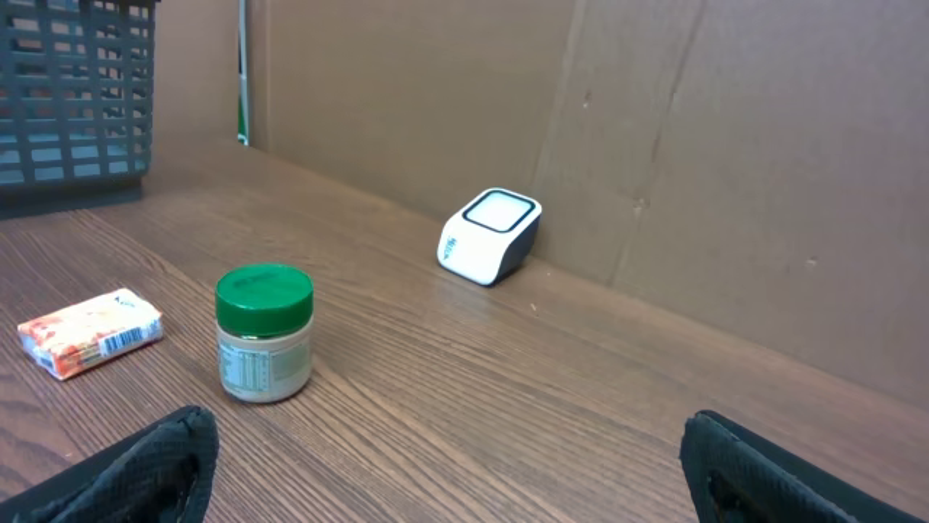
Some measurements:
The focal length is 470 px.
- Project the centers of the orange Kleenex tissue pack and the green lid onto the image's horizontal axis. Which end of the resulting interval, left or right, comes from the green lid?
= right
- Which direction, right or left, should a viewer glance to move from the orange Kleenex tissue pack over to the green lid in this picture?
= right
